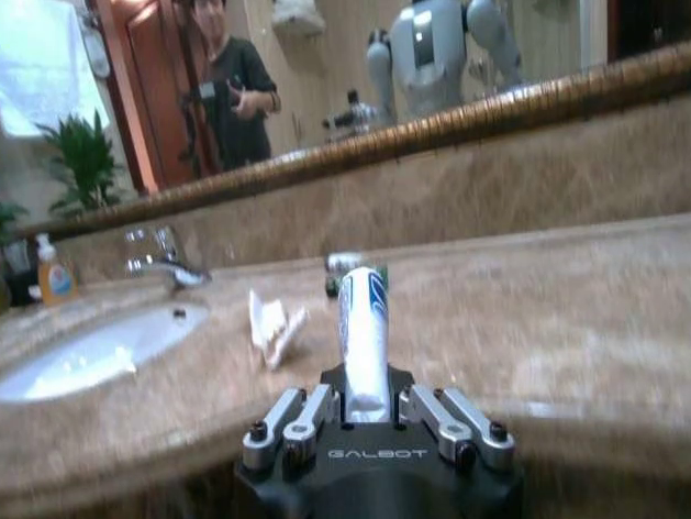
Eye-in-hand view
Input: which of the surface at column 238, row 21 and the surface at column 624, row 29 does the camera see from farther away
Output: the surface at column 238, row 21
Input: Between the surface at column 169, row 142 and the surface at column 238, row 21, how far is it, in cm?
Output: approx. 80 cm
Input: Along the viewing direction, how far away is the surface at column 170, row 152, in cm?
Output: approx. 258 cm
